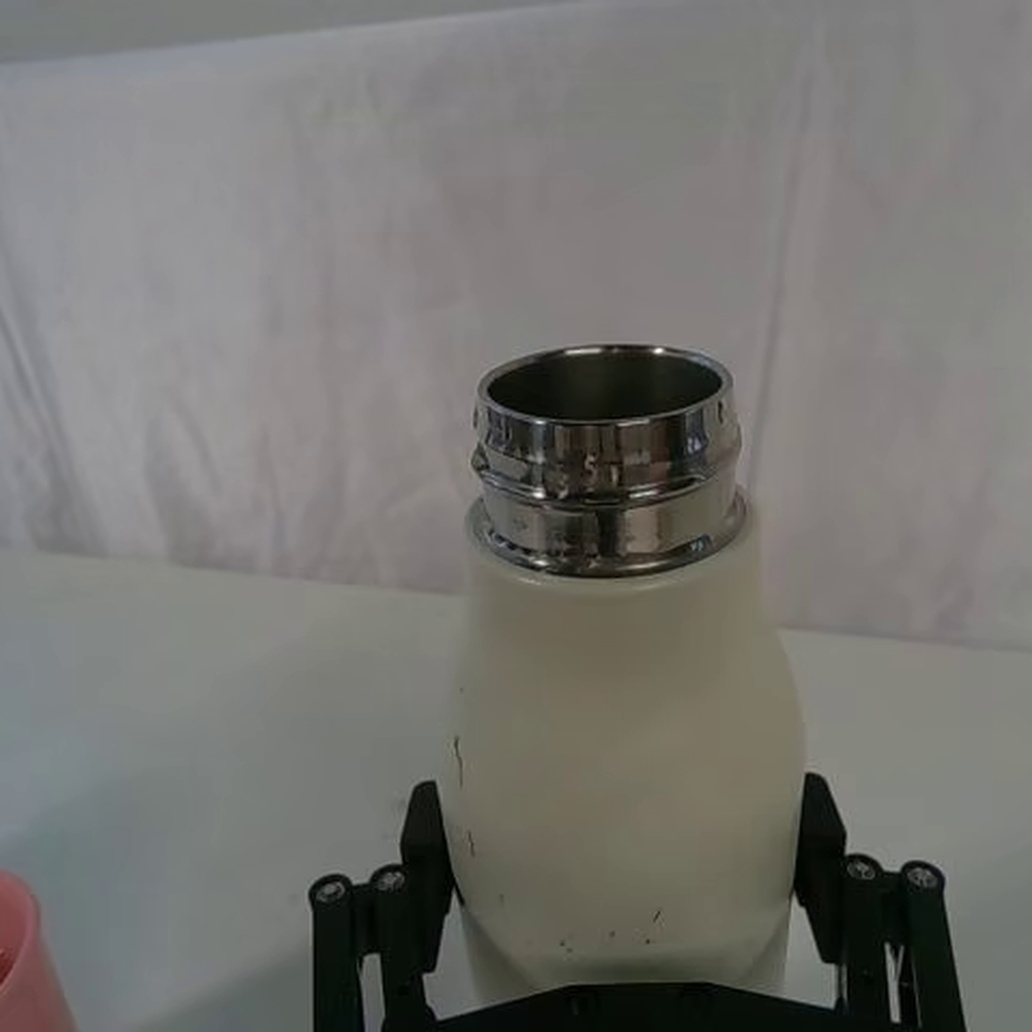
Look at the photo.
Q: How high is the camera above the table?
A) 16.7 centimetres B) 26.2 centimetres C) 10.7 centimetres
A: B
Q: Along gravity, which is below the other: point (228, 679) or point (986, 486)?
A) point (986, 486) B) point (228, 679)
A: B
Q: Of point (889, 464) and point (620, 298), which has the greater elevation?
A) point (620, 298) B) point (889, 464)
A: A
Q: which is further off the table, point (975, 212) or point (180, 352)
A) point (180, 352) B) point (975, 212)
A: B
